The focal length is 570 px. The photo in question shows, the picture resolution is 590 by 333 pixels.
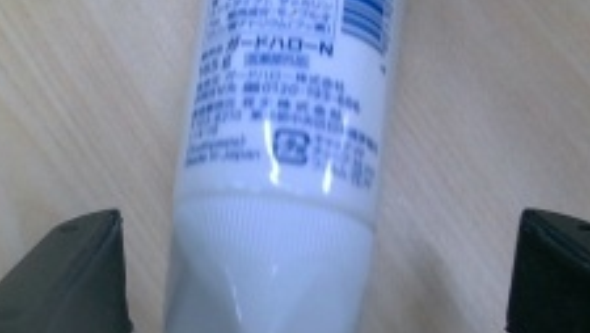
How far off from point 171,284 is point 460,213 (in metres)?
0.071

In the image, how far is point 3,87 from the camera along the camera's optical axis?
140 millimetres

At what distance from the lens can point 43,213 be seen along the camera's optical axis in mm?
133

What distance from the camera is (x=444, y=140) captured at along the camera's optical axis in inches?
5.49

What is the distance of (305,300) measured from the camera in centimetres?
9.1

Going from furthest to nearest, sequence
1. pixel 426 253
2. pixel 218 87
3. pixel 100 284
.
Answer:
pixel 426 253 → pixel 218 87 → pixel 100 284

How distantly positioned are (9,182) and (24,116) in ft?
0.055

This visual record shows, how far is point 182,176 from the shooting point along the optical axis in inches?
4.10

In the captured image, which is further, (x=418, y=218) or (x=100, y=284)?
(x=418, y=218)

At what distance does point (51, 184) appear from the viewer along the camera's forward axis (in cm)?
13.4

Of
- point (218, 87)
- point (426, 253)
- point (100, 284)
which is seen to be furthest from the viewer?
point (426, 253)

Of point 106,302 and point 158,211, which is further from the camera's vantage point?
point 158,211

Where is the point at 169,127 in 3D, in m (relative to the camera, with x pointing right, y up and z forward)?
(-0.031, 0.009, 0.139)

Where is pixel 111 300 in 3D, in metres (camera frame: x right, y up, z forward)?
(-0.028, -0.021, 0.086)

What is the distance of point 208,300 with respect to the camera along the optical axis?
9.2 cm

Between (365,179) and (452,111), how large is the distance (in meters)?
0.049

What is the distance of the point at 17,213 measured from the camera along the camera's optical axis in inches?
5.22

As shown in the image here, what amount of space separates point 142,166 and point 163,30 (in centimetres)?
3.5

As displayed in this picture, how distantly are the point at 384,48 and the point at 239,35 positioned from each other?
28 millimetres

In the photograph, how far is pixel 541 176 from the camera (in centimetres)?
13.8

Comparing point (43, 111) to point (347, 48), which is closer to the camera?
point (347, 48)

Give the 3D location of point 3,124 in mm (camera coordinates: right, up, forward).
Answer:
(-72, 10, 138)
